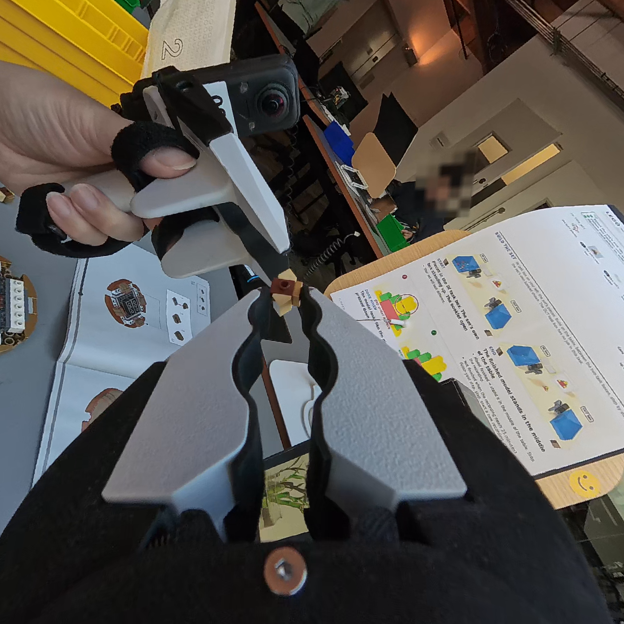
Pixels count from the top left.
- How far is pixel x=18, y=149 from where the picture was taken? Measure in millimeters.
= 181
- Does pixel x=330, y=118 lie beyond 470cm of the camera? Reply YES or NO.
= NO
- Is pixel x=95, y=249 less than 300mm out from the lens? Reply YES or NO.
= YES
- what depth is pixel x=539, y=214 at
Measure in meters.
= 0.488
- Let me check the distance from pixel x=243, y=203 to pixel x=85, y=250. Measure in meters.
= 0.115
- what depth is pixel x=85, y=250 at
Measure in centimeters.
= 20.7
